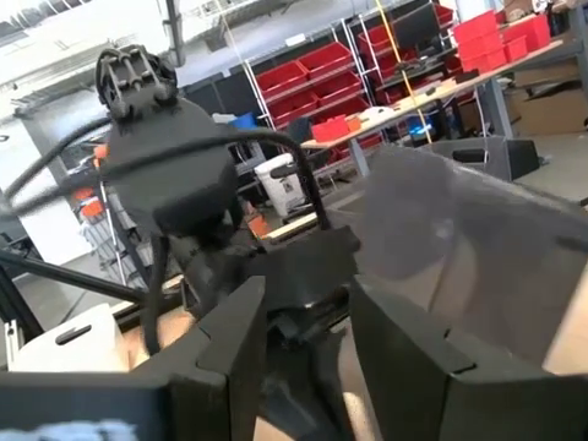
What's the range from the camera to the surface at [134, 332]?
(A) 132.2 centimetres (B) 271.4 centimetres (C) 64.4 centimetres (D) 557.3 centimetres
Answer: (C) 64.4 centimetres
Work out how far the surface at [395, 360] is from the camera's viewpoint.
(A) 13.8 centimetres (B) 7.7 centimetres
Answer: (B) 7.7 centimetres
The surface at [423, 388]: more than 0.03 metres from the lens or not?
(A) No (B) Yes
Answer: (B) Yes
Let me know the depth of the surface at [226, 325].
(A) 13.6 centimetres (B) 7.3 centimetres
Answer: (B) 7.3 centimetres
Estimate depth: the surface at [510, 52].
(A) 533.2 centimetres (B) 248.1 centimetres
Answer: (B) 248.1 centimetres
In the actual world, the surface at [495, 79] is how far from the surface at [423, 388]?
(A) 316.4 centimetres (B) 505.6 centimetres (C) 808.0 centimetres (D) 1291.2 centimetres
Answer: (A) 316.4 centimetres
